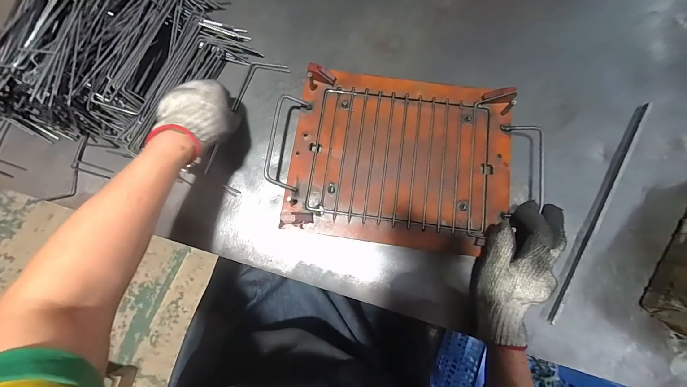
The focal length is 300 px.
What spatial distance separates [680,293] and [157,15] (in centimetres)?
78.5

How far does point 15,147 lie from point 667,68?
1021 millimetres

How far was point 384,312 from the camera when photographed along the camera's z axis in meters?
0.54

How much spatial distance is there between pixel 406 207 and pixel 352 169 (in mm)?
92

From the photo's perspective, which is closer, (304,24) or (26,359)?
(26,359)

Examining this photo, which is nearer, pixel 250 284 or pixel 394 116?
pixel 394 116

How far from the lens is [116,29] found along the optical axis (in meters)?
0.44

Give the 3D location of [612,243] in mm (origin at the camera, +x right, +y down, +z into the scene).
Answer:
(366, 68, 411)

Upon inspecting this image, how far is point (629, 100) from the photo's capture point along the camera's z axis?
1.541 ft

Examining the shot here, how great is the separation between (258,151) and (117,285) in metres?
0.24

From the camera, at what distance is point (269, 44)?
1.613ft

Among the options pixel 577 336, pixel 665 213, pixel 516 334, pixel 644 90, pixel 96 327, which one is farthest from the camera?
pixel 644 90

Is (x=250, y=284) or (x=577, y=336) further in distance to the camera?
(x=250, y=284)

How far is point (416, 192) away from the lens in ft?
1.38

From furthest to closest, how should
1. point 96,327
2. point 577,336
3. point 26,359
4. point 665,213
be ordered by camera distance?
point 665,213, point 577,336, point 96,327, point 26,359

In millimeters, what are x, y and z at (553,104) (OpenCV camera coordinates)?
(326, -138, 468)

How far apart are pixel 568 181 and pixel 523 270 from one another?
0.678 ft

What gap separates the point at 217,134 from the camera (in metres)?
0.35

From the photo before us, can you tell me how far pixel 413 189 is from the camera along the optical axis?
42.1 cm

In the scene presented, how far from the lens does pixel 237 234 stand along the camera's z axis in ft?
1.39

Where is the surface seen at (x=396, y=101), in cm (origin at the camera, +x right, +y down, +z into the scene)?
(7.9, -13.7, 44.9)

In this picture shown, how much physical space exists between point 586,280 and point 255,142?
49.4cm

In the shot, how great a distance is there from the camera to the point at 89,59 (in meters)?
0.42
